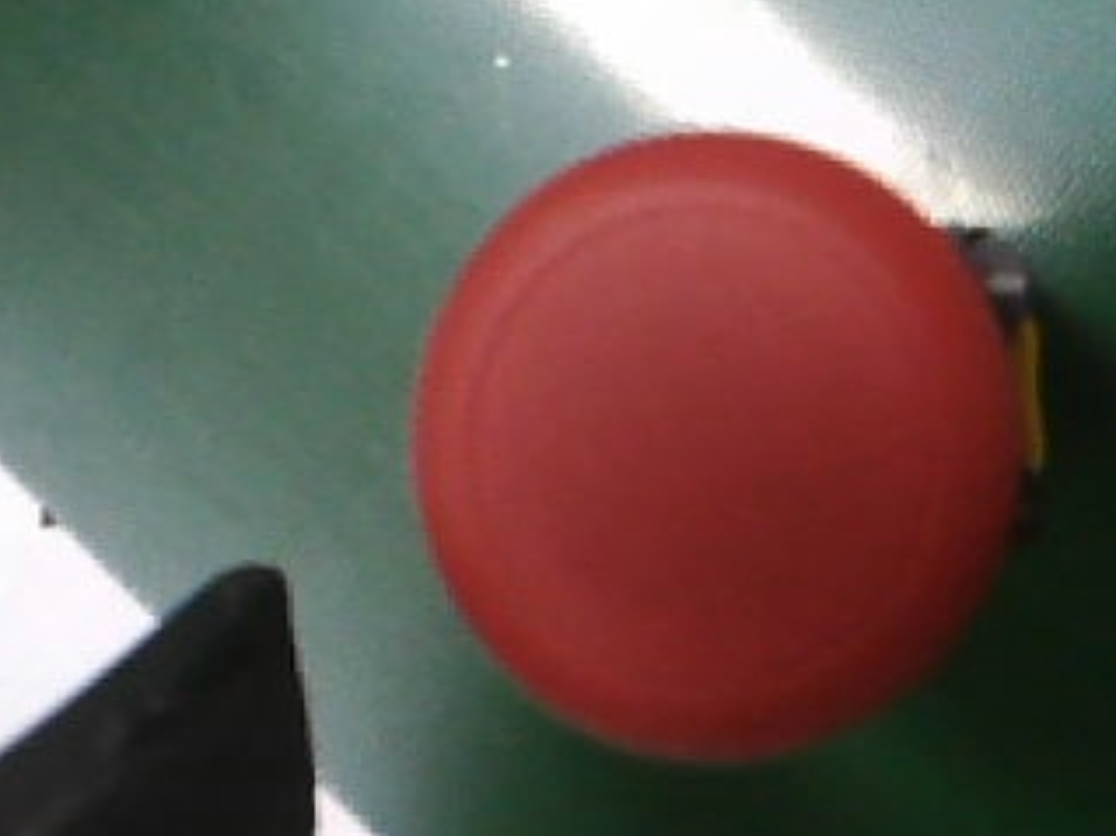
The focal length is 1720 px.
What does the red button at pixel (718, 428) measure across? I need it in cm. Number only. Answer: 3.4
